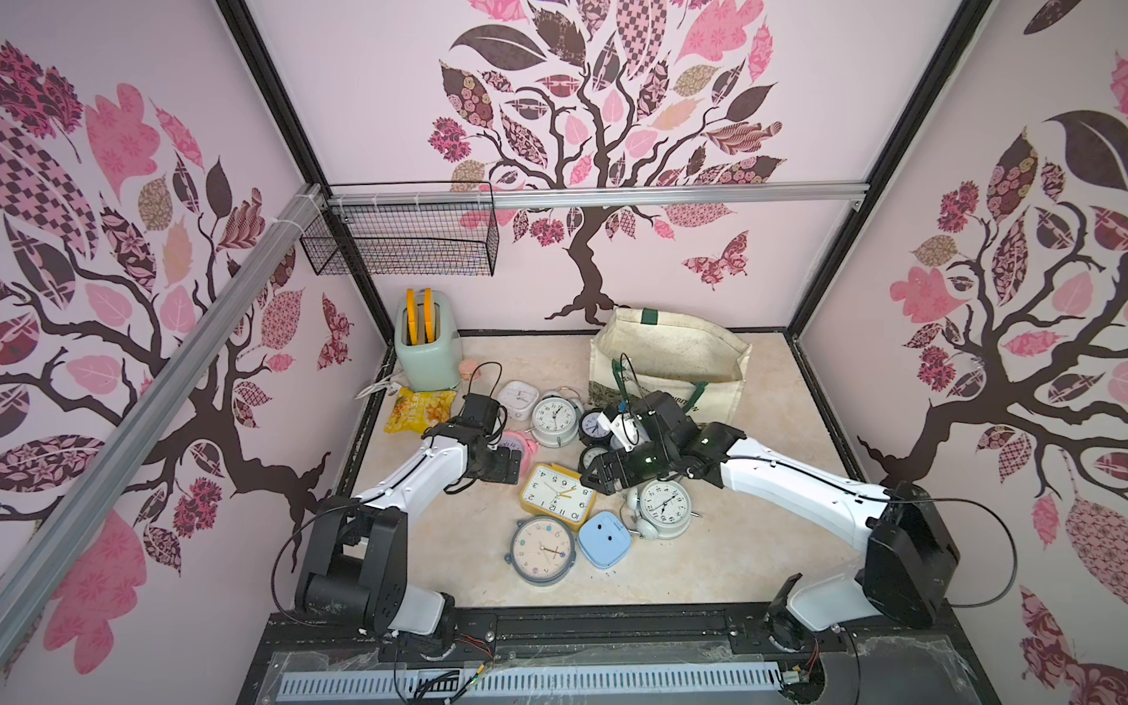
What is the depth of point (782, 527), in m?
0.894
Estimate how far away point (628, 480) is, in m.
0.696
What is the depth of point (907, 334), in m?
0.861
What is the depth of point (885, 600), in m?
0.457
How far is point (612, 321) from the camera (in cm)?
96.2
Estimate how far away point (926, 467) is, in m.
0.819
